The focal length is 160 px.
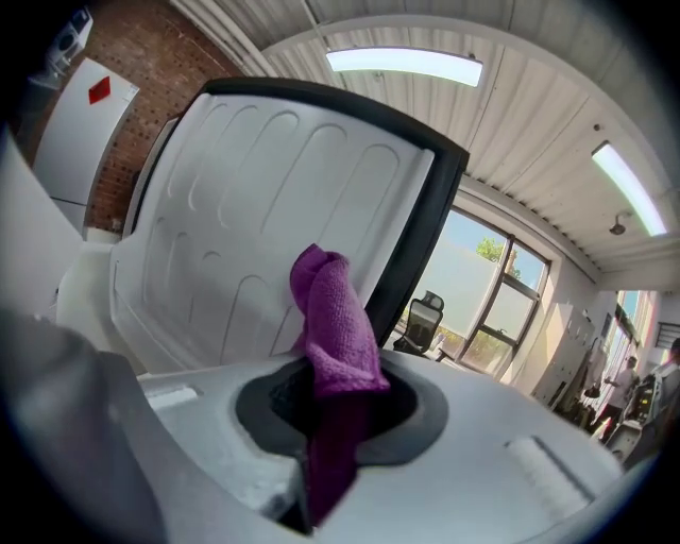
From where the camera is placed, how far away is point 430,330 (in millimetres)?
1642

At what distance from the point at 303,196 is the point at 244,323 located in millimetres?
141

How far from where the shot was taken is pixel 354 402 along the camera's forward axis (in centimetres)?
7.1

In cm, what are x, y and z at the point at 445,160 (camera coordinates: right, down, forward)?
(10.2, -10.8, 12.6)

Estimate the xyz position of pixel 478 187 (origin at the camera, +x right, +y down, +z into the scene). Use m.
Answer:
(1.727, -1.036, 1.549)

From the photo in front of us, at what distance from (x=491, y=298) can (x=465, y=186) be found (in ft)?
5.227

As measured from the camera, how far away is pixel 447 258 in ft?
6.775

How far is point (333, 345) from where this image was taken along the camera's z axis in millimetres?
81

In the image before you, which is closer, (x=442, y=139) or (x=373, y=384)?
(x=373, y=384)

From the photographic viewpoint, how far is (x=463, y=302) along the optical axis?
197.1cm

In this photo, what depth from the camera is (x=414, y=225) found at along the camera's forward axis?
0.439ft

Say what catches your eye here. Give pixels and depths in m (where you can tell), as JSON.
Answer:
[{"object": "purple cloth", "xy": [334, 318], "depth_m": 0.088}, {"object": "ceiling light", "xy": [404, 66]}]

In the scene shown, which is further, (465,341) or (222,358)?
(465,341)

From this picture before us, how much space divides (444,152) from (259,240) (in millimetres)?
204

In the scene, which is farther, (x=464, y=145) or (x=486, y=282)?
(x=486, y=282)

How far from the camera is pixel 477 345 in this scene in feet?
5.909

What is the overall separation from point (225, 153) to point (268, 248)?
128 mm

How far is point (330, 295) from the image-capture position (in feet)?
0.315
